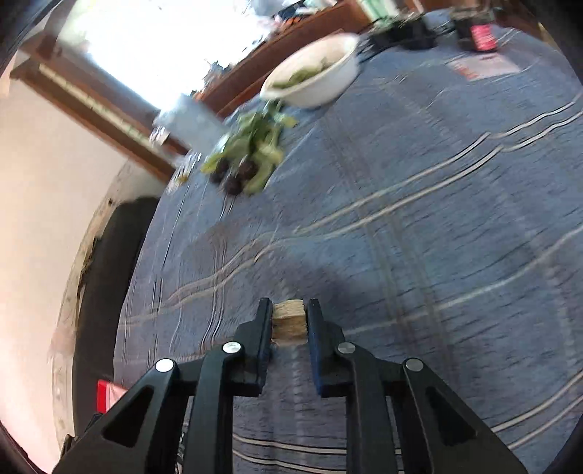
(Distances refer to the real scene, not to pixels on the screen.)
- pixel column 360, row 226 / pixel column 114, row 331 distance: 1142 millimetres
- pixel column 251, row 154 depth (from camera): 269 millimetres
- line length pixel column 446, row 148 to pixel column 144, row 289: 466 millimetres
